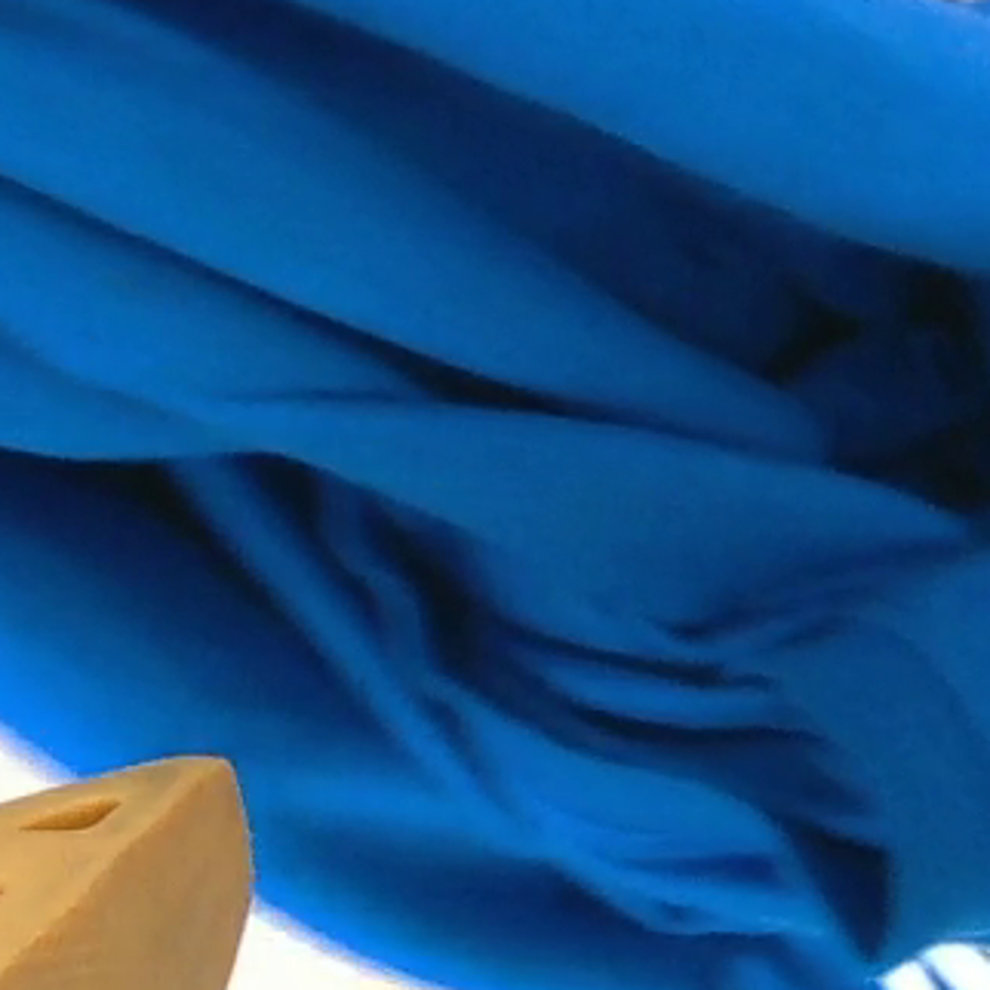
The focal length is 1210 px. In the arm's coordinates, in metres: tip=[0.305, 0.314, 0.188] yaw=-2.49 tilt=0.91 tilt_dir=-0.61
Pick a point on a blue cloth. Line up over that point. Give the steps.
Blue cloth: pixel (382, 312)
Where the gripper would land: (870, 836)
Error right in the picture ≈ -0.040 m
Error up in the picture ≈ 0.055 m
Picture right, in the arm's axes = (cos(yaw), sin(yaw)) = (cos(-2.49), sin(-2.49)) = (-0.795, -0.606)
Picture up, in the arm's axes = (-sin(yaw), cos(yaw)) = (0.606, -0.795)
Move = error right × picture right + error up × picture up = -0.040 × (-0.795, -0.606) + 0.055 × (0.606, -0.795) = (0.065, -0.019) m
Goal = tip + move = (0.305, 0.314) + (0.065, -0.019) = (0.370, 0.295) m
Length of the move = √(0.065² + (-0.019)²) = 0.068 m
Lined up to begin with (within 0.02 m)? 0.068 ≥ 0.02, so no
